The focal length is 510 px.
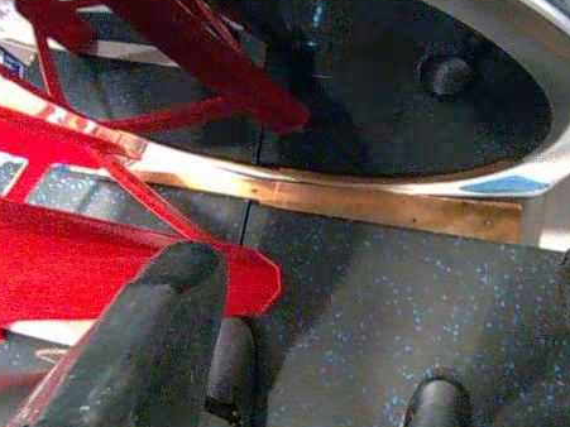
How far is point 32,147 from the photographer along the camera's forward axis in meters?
0.59

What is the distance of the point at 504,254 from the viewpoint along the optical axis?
57.5 centimetres

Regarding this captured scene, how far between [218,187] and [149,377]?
0.66 metres

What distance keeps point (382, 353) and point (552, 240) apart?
29.5cm

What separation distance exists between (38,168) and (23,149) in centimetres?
3.6

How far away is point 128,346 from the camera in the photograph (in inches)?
2.51

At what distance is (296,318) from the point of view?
63.0cm

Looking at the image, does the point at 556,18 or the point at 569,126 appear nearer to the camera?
the point at 556,18

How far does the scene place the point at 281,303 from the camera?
2.094ft

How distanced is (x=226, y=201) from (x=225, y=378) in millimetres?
230

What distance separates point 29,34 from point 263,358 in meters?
0.44

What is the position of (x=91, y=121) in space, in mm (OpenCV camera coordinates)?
(-199, -95, 535)

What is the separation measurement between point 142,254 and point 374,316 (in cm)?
29.8

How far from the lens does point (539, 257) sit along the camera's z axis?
0.56 meters

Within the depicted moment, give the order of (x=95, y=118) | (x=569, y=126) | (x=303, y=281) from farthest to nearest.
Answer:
1. (x=303, y=281)
2. (x=95, y=118)
3. (x=569, y=126)

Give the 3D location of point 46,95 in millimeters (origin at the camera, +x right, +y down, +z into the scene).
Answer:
(-228, -113, 499)

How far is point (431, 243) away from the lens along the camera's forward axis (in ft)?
1.97

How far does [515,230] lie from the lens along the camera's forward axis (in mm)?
624

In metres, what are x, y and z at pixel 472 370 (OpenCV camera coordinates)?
(0.215, 0.180, 0.567)

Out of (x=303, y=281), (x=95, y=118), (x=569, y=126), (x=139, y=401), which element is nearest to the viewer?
(x=139, y=401)

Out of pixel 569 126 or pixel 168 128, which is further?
pixel 168 128

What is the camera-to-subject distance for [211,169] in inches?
28.56
